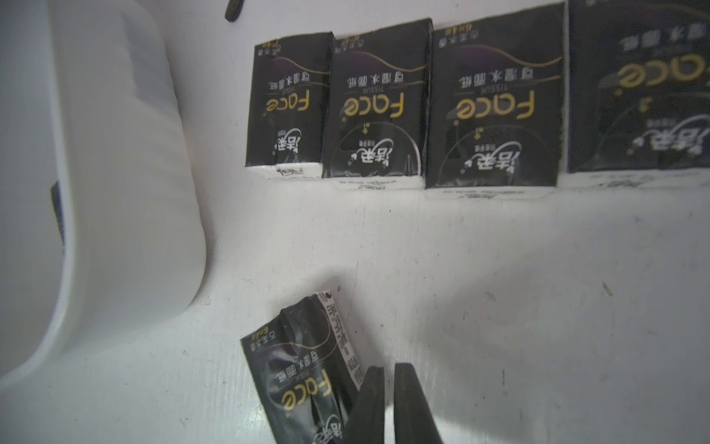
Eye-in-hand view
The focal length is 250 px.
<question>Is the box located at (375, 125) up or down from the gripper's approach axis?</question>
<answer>Up.</answer>
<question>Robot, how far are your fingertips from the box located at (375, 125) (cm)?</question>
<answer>9 cm.</answer>
